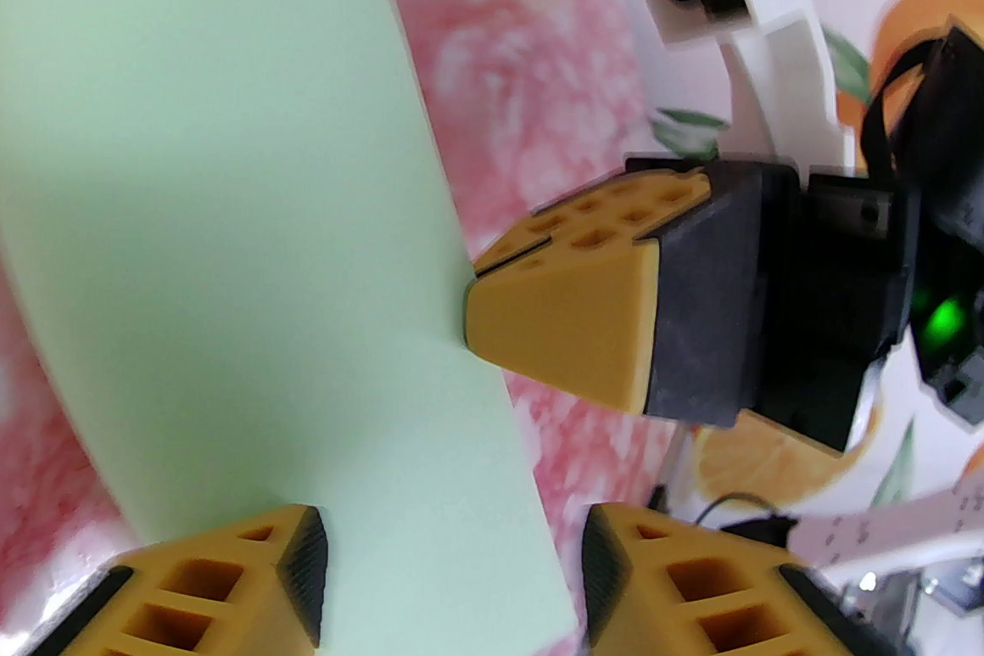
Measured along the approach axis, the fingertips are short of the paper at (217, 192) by 21 mm.
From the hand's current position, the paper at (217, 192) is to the left.
